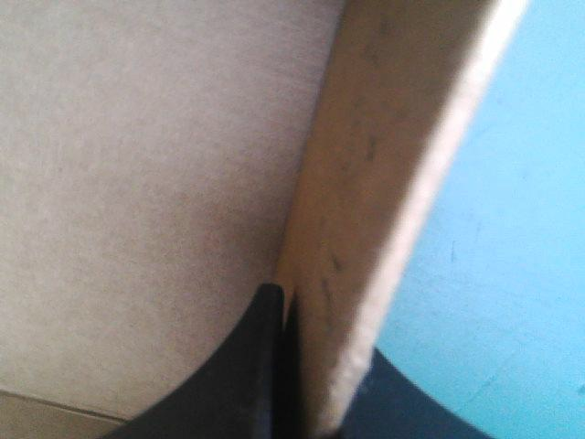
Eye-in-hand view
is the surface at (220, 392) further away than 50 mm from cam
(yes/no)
Yes
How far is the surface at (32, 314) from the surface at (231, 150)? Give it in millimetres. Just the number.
98
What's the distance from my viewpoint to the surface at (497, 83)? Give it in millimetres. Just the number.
152
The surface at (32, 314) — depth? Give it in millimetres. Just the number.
169
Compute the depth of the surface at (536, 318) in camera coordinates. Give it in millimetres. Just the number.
169
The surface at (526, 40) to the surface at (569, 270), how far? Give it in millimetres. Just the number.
82
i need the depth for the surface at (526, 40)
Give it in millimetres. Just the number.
149
